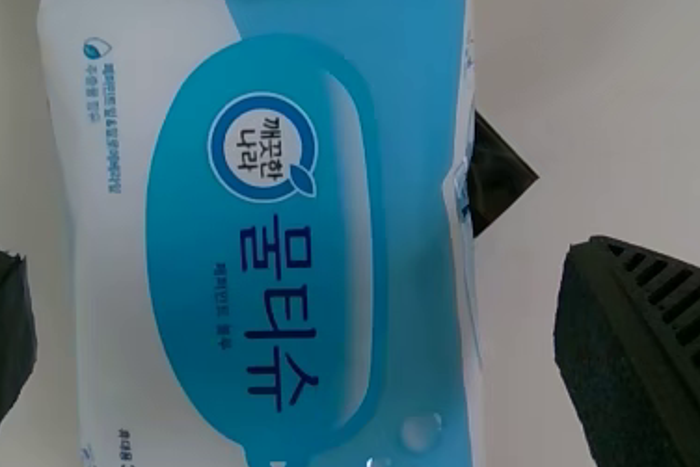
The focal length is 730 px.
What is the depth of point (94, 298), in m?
0.136
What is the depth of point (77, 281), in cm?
13.7
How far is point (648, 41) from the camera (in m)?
0.174
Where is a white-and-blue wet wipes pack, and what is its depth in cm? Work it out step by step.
Location: (259, 54)
Edge pixels: (69, 237), (465, 212)
Apparent span = sqrt((465 - 69)^2 + (237 - 212)^2) = 397 px
Physical span ≈ 7.4 cm
Distance from the camera = focal length * physical span / apparent span = 730 * 7.4 / 397 = 13.6 cm
